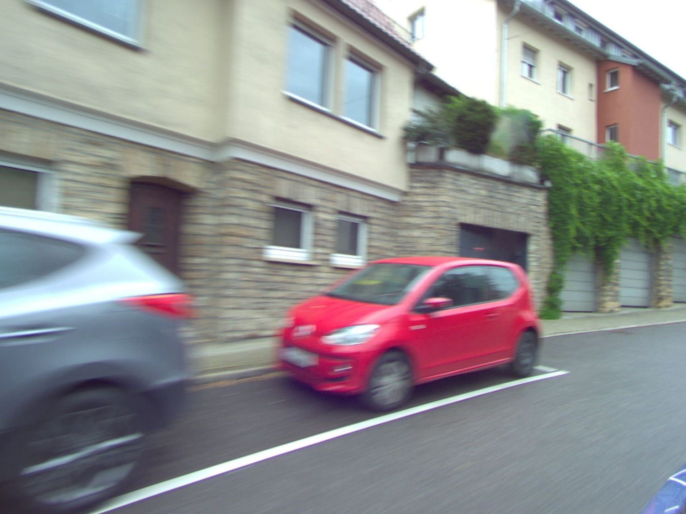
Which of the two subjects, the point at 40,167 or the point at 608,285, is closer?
the point at 40,167

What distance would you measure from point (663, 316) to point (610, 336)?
4092mm

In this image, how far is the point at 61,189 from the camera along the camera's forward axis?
5479 mm

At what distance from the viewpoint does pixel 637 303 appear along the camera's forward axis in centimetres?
1401

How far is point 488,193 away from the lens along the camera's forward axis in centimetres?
1043

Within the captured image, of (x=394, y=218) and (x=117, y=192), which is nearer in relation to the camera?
(x=117, y=192)

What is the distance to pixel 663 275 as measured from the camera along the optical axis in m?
14.4

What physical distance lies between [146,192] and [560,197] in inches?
375

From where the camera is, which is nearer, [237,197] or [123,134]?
[123,134]

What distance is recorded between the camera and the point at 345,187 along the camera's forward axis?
865 centimetres

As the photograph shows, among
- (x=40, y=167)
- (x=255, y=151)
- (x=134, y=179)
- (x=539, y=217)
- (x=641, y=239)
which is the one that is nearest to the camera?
(x=40, y=167)

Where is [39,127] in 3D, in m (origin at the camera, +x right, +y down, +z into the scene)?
(-3.70, -1.52, 5.33)

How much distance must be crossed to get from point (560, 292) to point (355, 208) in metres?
5.97

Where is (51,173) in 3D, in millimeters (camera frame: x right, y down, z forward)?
(-3711, -1018, 5569)

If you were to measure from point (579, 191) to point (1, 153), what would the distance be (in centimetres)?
1170

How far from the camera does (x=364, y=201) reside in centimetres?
905

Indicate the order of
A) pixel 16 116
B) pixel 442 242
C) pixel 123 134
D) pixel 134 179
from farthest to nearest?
1. pixel 442 242
2. pixel 134 179
3. pixel 123 134
4. pixel 16 116

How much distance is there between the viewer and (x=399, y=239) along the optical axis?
32.3ft

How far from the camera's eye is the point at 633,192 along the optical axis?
12.8 m

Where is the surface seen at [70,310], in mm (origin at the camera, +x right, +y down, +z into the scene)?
(-1493, 281, 2403)

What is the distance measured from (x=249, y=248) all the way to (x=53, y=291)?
459 cm

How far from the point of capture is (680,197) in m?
14.0

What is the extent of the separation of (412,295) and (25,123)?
4.89 m
